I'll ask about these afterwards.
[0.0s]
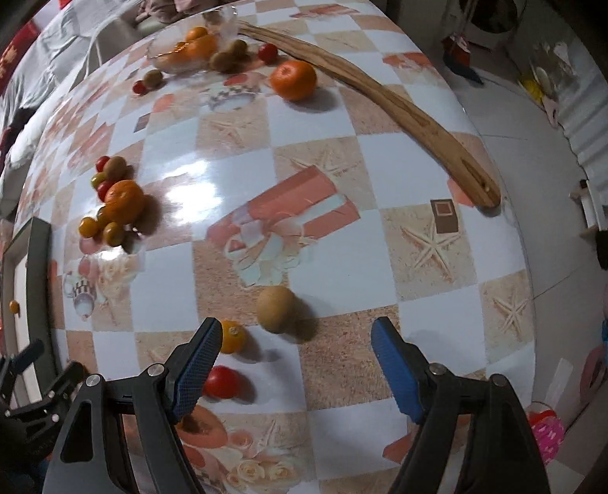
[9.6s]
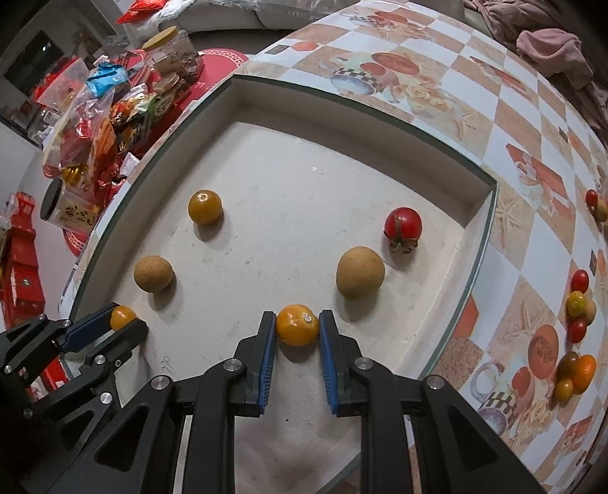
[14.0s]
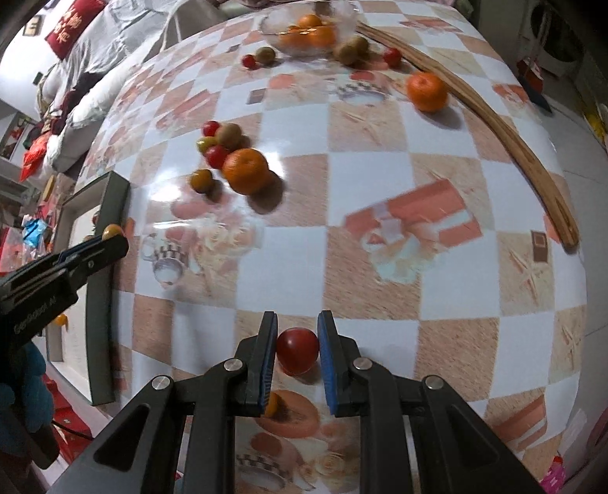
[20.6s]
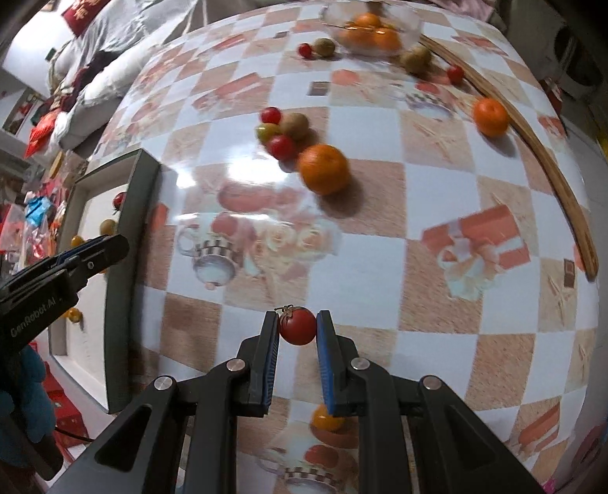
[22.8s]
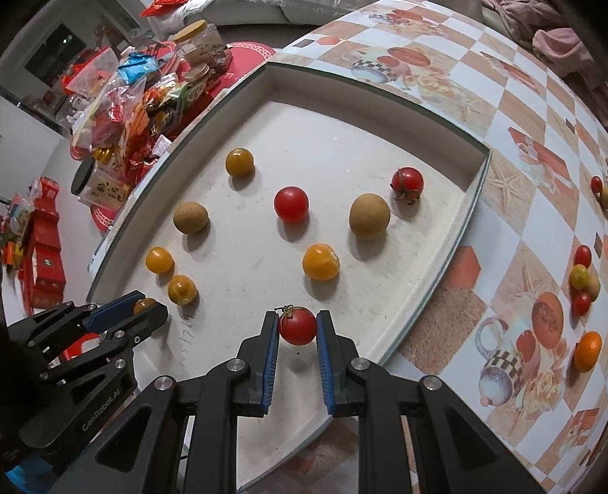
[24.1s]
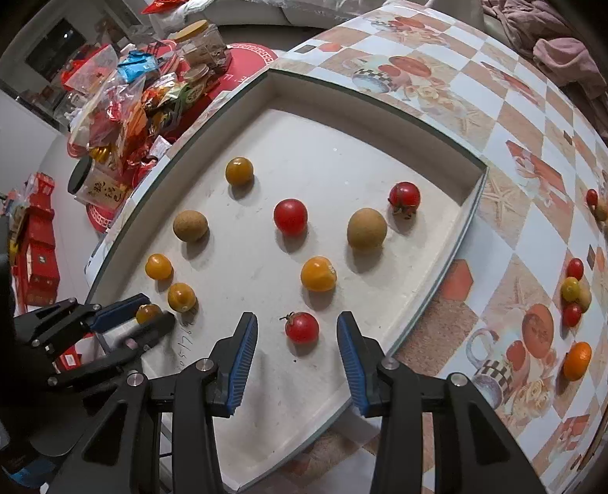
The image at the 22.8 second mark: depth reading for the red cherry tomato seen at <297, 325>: 115 mm
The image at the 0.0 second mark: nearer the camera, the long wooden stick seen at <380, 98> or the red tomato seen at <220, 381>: The red tomato
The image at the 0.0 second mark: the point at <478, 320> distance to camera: 131 mm
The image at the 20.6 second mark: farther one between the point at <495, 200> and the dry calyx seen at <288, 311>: The point at <495, 200>
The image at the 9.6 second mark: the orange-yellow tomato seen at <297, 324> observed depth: 111 mm
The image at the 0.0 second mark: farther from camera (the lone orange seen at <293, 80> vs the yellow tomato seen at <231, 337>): The lone orange
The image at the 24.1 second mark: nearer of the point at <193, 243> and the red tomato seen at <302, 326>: The red tomato seen at <302, 326>
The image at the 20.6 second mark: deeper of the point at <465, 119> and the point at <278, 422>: The point at <465, 119>
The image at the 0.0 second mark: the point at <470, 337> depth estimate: 129 mm
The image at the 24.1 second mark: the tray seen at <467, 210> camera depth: 129 mm
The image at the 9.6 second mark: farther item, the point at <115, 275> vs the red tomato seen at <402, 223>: The point at <115, 275>
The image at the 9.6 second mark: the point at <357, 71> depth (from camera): 185 mm
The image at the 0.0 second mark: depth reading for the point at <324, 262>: 152 mm
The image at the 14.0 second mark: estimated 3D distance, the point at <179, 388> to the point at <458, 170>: 220 mm
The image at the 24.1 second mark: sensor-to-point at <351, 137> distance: 184 mm
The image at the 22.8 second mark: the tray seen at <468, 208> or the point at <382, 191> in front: The tray seen at <468, 208>
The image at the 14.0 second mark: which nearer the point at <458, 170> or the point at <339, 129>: The point at <458, 170>
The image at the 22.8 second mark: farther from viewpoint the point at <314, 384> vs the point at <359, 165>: The point at <359, 165>
